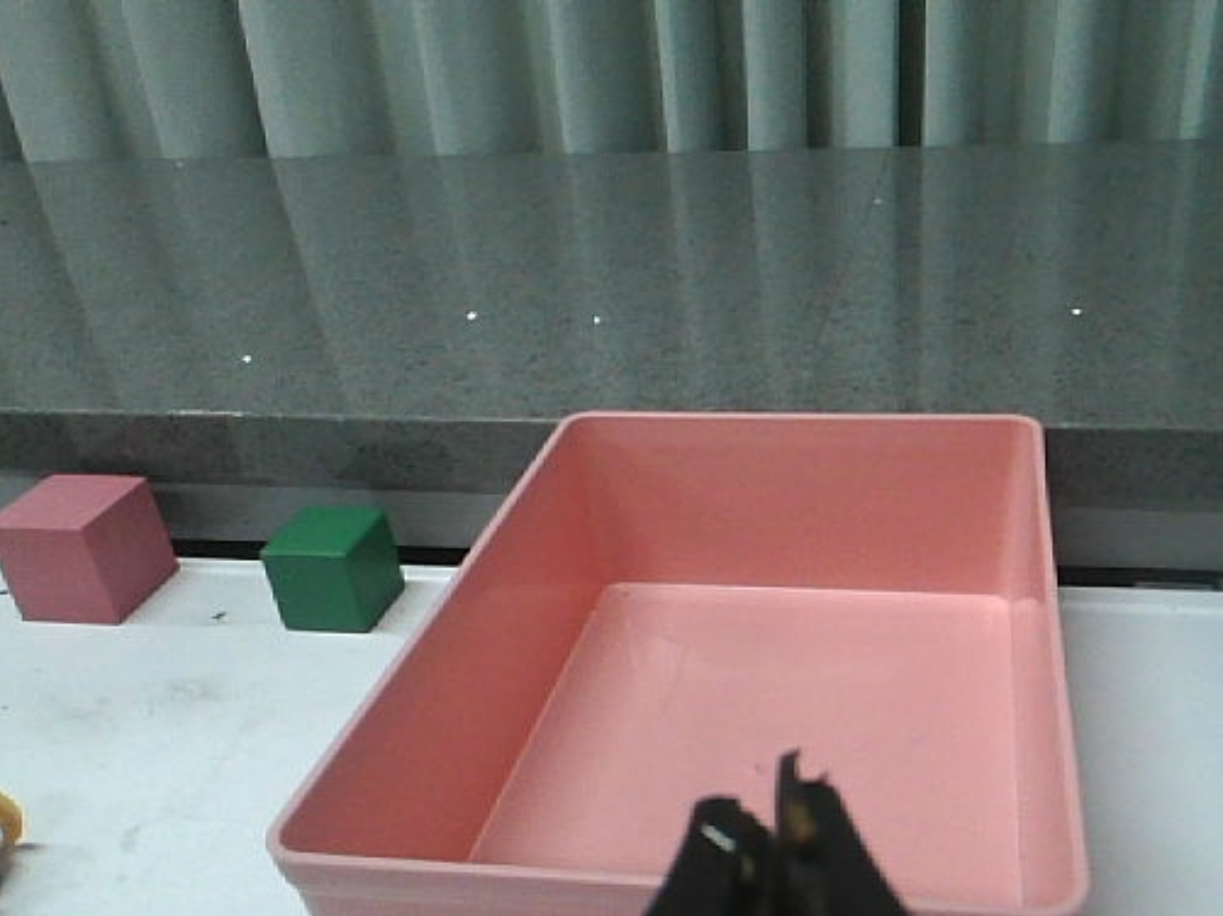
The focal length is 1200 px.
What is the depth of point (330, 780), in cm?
38.7
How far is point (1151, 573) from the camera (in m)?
0.640
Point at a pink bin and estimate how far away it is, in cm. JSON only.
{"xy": [697, 595], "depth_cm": 64.6}
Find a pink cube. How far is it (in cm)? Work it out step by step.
Location: (81, 546)
Endpoints: (52, 479), (117, 623)
Apparent span = √((117 − 52)² + (623 − 479)²) = 158 px
Actual span ≈ 9.2 cm
Distance from the camera = focal length × actual span ÷ apparent span = 1200 × 9.2 ÷ 158 = 69.9 cm
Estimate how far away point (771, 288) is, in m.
0.811
